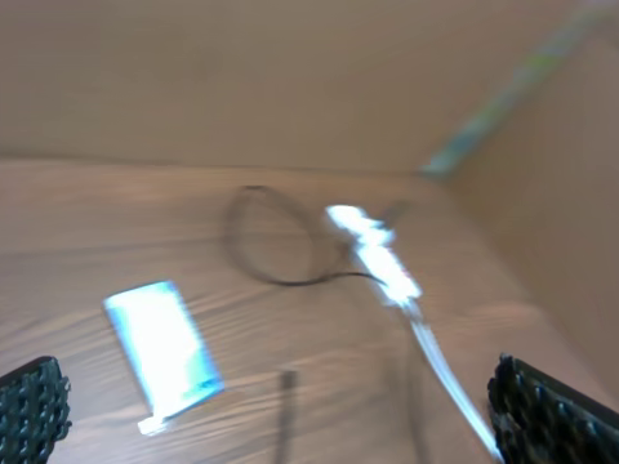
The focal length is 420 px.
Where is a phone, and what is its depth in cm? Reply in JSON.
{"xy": [176, 369], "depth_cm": 47.7}
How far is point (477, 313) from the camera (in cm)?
80.4
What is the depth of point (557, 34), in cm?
83.1
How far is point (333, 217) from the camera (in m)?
0.80
